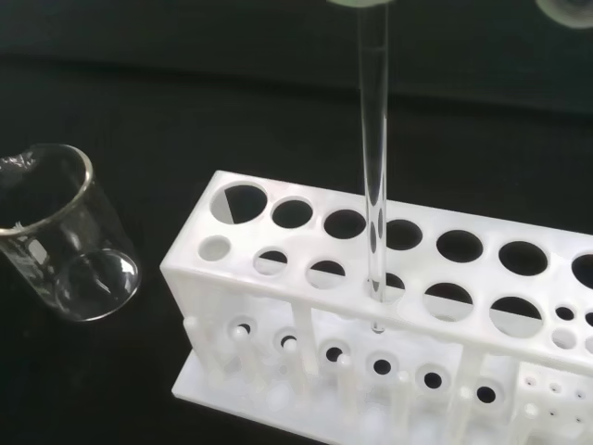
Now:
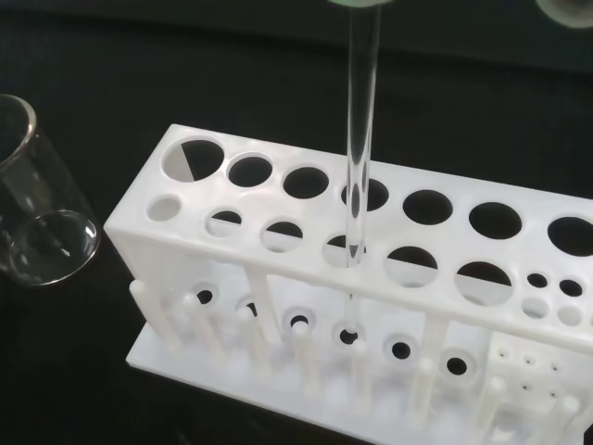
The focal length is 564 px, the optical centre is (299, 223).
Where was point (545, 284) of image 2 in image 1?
[572, 317]
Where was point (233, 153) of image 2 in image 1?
[276, 197]
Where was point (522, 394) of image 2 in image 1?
[549, 420]
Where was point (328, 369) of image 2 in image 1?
[364, 398]
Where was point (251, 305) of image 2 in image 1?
[292, 338]
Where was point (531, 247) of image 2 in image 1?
[557, 282]
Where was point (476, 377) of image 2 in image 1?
[505, 405]
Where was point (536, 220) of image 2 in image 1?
[560, 257]
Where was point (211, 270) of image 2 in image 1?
[249, 304]
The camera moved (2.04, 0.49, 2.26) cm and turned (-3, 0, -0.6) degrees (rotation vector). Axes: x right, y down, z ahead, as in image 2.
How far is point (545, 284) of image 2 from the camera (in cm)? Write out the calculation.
In image 1: (572, 317)
Lens distortion: small
With the camera's turn undone = (572, 317) rotated by (3, 0, 0.6) degrees = (569, 290)
Parallax in x = 569 - 545 = 24 px
Pixels from centre = 569 - 299 = 270 px
Depth = (focal length * move right - pixels from centre * move ahead) / parallax = (564 * 2.04 - 270 * 2.26) / 24 = (1150.56 - 610.2) / 24 = 540.36 / 24 = 22.5 cm
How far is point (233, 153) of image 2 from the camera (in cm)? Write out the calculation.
In image 1: (276, 197)
Lens distortion: small
With the camera's turn undone = (276, 197) rotated by (3, 0, 0.6) degrees = (276, 167)
Parallax in x = 276 - 233 = 43 px
Pixels from centre = 276 - 299 = -23 px
Depth = (focal length * move right - pixels from centre * move ahead) / parallax = (564 * 2.04 - (-23) * 2.26) / 43 = (1150.56 - (-51.98)) / 43 = 1202.54 / 43 = 28.0 cm
